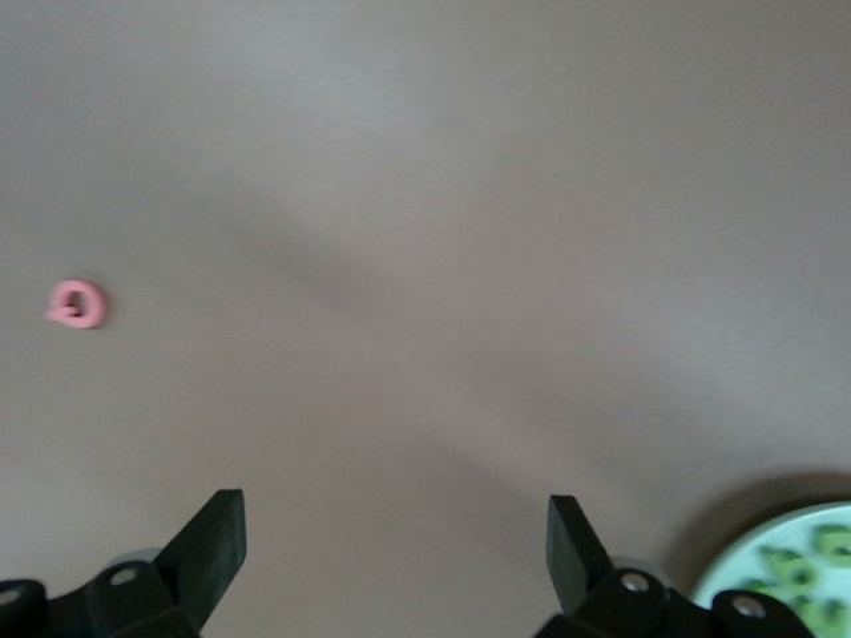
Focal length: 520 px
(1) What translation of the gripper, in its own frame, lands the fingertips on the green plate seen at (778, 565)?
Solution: right by 0.218 meters; down by 0.094 meters; forward by 0.134 meters
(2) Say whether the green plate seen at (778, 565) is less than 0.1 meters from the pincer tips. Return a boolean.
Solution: false
